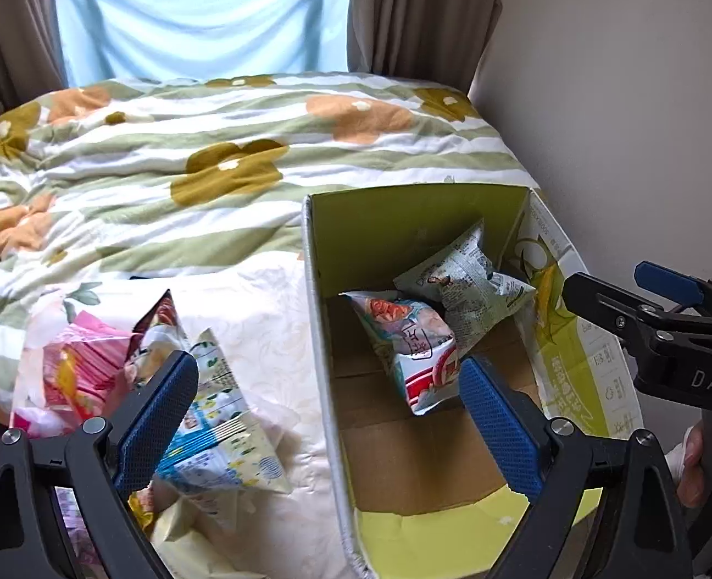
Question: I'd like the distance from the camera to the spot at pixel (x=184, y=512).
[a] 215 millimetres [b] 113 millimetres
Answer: [a] 215 millimetres

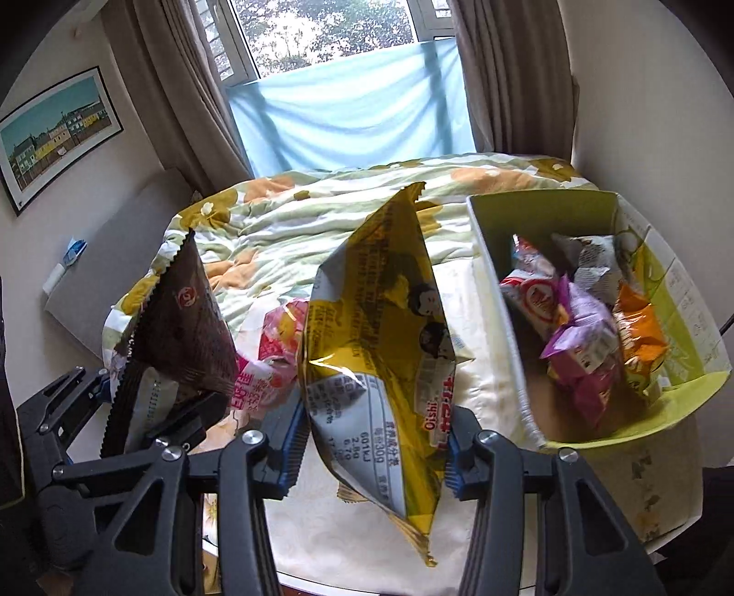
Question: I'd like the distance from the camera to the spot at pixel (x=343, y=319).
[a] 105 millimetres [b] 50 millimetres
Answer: [a] 105 millimetres

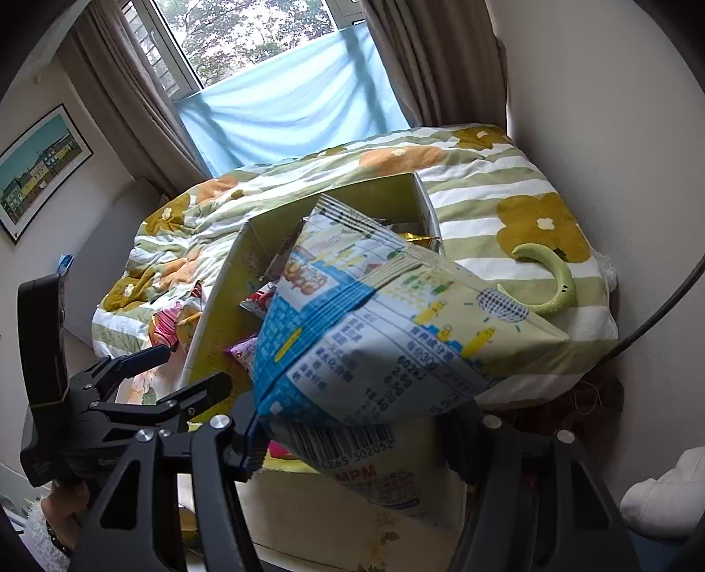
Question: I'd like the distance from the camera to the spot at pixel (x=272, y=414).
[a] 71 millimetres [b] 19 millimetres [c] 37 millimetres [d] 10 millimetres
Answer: [a] 71 millimetres

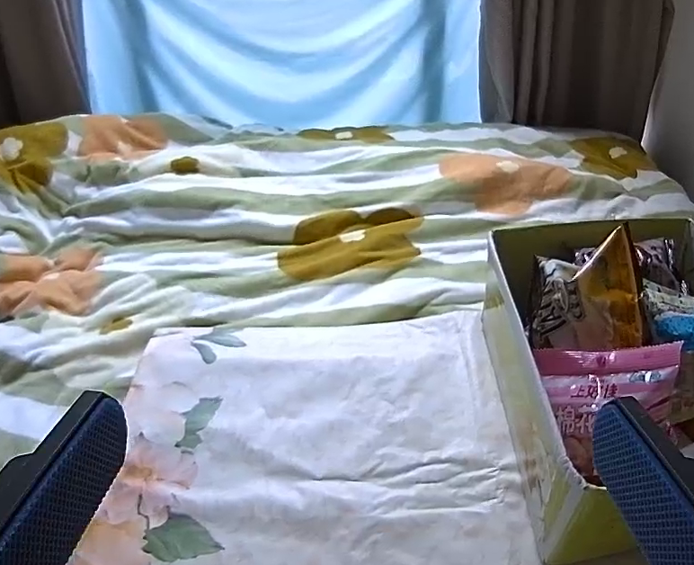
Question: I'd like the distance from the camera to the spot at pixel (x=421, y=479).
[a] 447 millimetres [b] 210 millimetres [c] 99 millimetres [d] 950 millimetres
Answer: [a] 447 millimetres

